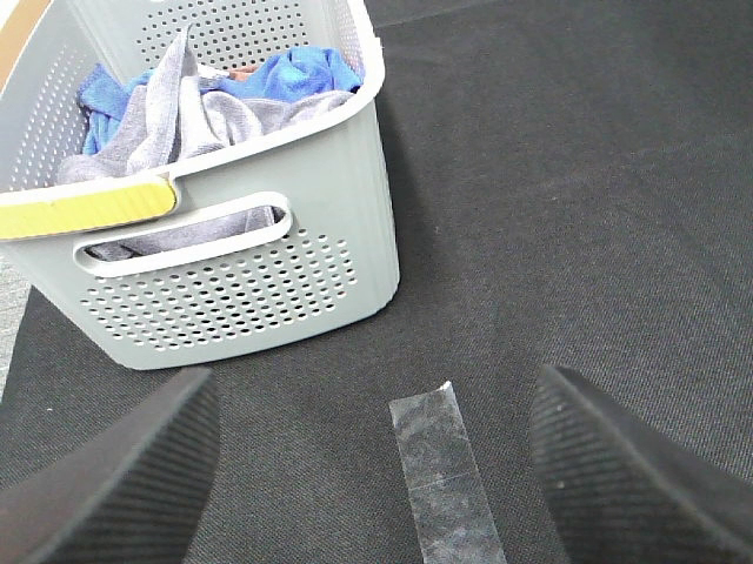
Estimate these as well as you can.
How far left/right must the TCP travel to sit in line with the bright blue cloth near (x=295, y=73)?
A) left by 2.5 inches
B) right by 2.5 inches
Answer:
A)
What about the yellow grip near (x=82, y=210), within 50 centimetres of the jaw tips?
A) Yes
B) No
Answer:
A)
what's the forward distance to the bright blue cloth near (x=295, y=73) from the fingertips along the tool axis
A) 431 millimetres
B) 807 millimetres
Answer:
A)
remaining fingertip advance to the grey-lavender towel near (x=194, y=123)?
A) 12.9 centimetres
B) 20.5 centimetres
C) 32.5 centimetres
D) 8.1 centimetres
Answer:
C)
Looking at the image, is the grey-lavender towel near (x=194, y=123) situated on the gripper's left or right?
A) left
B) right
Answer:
A)
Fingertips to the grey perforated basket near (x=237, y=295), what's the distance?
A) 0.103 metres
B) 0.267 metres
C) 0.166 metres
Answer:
B)
